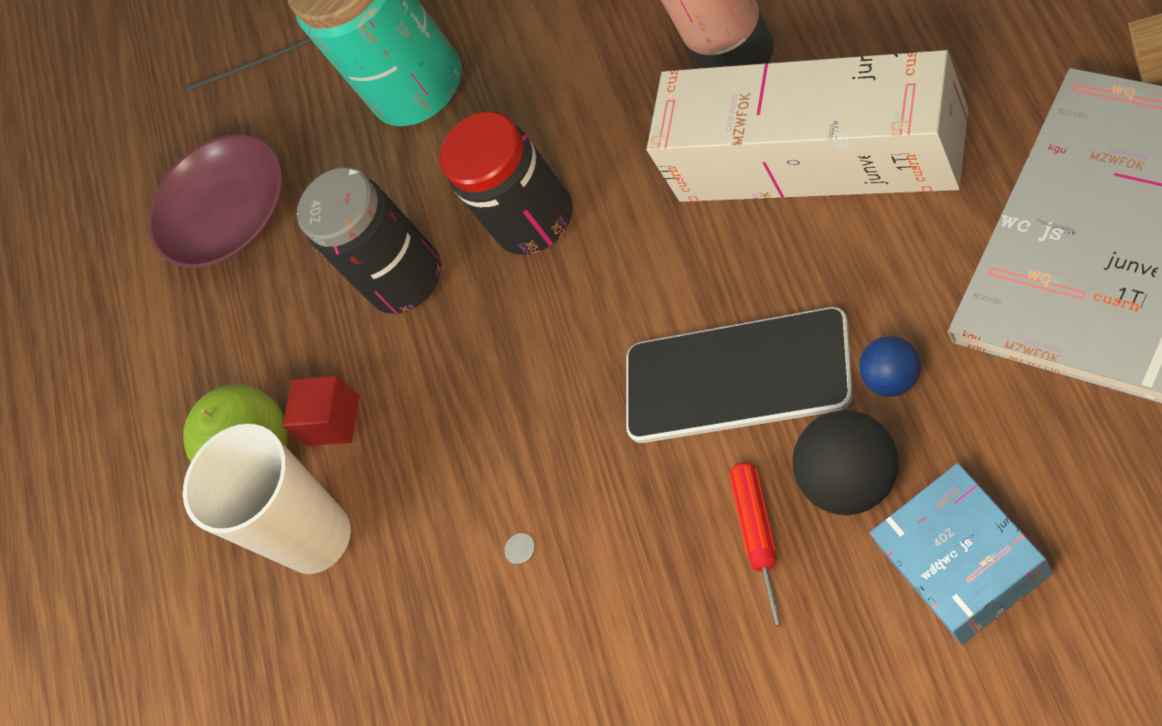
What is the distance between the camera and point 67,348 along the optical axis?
4.873ft

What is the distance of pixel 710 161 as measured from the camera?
1254 millimetres

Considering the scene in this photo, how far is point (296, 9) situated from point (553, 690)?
54.5cm

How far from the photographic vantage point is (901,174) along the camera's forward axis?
4.018ft

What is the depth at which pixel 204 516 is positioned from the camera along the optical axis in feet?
4.020

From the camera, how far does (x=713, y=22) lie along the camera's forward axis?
1279 millimetres

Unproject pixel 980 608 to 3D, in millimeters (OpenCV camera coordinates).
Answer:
(238, 146, 1065)

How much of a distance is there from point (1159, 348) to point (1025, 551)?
0.513ft

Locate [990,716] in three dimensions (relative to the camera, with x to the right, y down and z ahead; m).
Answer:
(0.243, 0.210, 1.062)

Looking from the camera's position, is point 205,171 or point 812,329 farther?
point 205,171

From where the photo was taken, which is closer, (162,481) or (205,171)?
(162,481)

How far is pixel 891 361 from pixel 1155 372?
0.528ft

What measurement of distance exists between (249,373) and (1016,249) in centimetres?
59.5

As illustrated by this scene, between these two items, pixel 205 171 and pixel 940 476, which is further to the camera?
pixel 205 171

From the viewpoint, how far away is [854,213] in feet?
4.112

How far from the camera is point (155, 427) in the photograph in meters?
1.410

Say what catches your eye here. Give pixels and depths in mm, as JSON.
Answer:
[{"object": "screwdriver", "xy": [754, 525], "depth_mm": 1156}, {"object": "box", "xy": [961, 553], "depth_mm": 1084}]

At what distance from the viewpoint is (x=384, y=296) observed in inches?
52.67
